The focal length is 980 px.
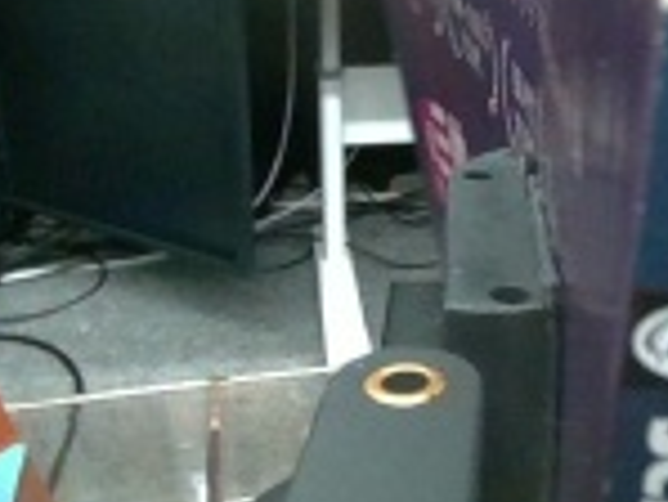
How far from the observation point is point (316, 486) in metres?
0.063

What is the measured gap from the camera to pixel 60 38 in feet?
5.440

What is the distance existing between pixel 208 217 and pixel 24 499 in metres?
1.418

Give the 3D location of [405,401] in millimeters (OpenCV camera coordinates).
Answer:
(5, 11, 71)

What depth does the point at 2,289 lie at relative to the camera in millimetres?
1844

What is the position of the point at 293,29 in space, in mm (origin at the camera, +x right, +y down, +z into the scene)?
(-72, -418, 1833)

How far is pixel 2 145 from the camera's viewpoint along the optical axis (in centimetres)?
184.9

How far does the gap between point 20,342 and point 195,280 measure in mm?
320

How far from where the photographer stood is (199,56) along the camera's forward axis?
1485mm

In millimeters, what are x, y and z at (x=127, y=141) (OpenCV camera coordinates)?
(-335, -185, 1666)

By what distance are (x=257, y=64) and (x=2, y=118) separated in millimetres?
464

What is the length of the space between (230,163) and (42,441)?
4.305 ft

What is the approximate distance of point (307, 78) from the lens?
6.197ft

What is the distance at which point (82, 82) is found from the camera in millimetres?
1669

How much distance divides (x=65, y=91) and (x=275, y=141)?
0.393 meters

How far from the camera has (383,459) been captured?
65mm

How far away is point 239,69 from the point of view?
57.25 inches
